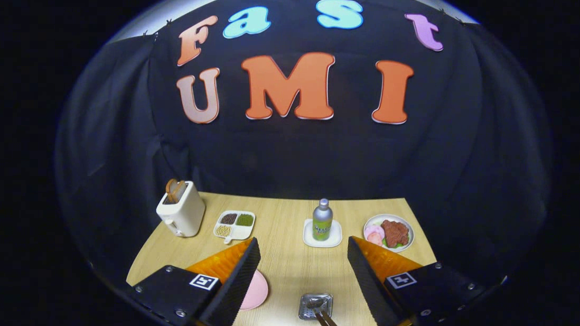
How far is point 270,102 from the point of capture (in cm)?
61.9

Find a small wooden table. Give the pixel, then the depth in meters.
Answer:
[283,269], 0.426 meters

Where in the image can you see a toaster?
(181, 209)

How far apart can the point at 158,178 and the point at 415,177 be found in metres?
1.451

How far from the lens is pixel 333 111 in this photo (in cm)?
59.1

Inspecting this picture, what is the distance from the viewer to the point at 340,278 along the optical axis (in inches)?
14.57

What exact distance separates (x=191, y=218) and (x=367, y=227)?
64.4cm

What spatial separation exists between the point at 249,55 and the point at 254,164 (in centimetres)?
55.1

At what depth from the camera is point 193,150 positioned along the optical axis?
850mm

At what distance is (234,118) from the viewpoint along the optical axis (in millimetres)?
690

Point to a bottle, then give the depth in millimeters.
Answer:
(322, 220), 451 millimeters

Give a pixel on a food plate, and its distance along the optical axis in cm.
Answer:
(389, 232), 46.6 cm

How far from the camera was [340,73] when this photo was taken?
0.510 meters

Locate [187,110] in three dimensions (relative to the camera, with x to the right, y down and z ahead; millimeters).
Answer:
(-515, -304, 715)

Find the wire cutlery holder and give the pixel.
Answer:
(316, 307)

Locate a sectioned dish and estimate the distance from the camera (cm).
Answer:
[235,224], 60.3 cm

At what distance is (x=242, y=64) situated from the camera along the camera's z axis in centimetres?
55.0

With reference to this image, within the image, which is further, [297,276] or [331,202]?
[331,202]

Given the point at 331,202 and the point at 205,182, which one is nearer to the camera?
the point at 331,202

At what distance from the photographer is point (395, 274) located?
66 mm

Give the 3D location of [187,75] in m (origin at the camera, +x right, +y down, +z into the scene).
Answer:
(-0.500, -0.480, 0.613)

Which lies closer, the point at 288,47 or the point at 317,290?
the point at 317,290

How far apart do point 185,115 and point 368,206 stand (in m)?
1.000
